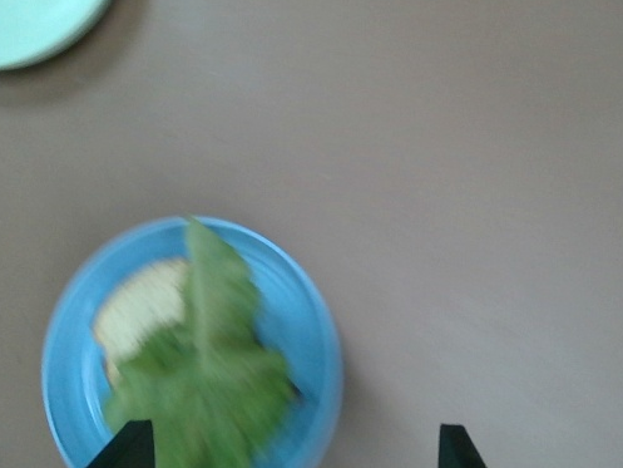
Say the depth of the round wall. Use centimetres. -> No round wall in this image.
Where in the image do you see the leaf, and how far from the camera (in centimetres)? -> 202,382, 29.8 cm
When you look at this photo, can you tell me which of the two, the surface at 438,0 or the surface at 603,227, is positioned farther away from the camera that took it? -> The surface at 438,0.
